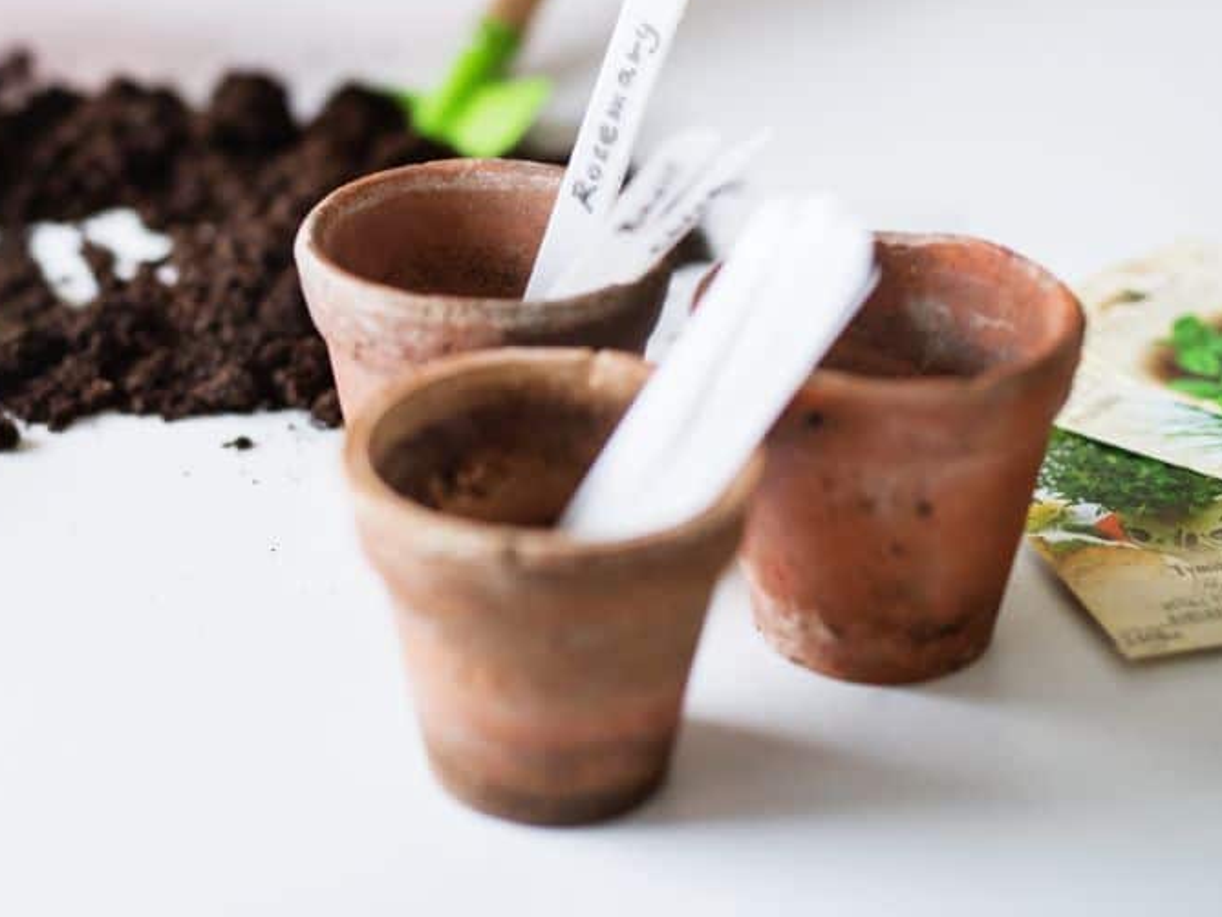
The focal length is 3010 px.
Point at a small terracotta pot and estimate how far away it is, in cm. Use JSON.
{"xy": [527, 590], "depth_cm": 61.0}
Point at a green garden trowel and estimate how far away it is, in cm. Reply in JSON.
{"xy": [500, 33], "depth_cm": 97.3}
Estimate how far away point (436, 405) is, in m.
0.645
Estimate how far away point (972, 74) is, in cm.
98.4
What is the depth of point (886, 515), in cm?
65.7
